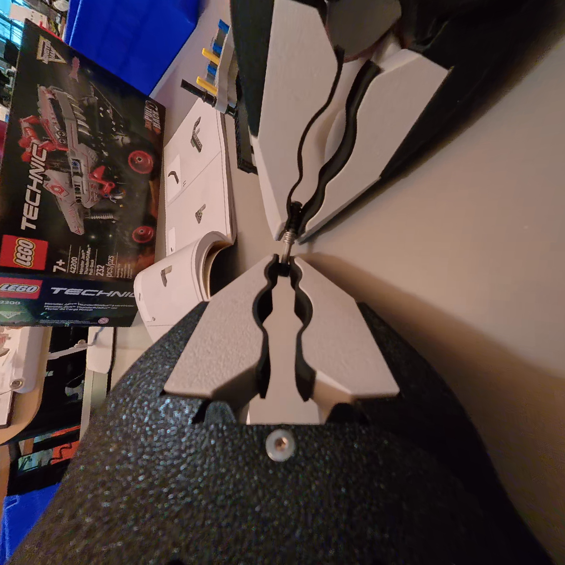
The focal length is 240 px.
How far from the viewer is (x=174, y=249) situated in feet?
0.901

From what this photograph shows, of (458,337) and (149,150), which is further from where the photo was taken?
(149,150)

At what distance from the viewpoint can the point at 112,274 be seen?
0.928ft

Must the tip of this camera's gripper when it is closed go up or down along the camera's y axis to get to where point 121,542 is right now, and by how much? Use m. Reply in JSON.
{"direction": "down", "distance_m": 0.056}

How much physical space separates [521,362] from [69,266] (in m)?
0.361

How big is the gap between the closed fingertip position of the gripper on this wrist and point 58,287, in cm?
26.4

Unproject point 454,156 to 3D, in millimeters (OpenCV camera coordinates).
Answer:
(78, -57, 108)

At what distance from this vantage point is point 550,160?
8.8 cm

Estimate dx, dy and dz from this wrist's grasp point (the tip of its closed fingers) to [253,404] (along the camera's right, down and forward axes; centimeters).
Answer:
(-2.1, 10.4, 2.1)

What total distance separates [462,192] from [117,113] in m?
0.387

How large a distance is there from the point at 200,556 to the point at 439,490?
0.140ft

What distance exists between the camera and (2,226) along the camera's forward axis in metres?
0.220

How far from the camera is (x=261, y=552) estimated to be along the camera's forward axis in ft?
0.123

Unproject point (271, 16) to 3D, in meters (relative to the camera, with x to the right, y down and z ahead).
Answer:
(-0.003, -0.084, 0.075)

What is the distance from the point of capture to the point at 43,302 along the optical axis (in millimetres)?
261

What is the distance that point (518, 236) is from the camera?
3.59 inches

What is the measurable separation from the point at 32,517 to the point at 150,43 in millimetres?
577

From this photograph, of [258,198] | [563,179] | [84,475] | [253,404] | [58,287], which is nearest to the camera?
[84,475]

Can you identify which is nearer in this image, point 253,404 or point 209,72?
point 253,404

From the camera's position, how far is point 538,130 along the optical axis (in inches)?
3.57

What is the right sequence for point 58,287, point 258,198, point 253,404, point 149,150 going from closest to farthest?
point 253,404 → point 258,198 → point 58,287 → point 149,150

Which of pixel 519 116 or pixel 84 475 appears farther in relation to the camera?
pixel 519 116

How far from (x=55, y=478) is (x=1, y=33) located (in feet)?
22.435

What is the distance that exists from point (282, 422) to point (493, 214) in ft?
0.518

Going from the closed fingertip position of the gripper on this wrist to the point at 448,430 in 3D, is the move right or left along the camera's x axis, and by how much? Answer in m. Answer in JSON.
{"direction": "right", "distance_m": 0.040}

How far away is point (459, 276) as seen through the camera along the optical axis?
0.102 meters

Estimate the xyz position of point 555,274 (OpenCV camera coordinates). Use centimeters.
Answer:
(9.7, -0.3, 8.4)
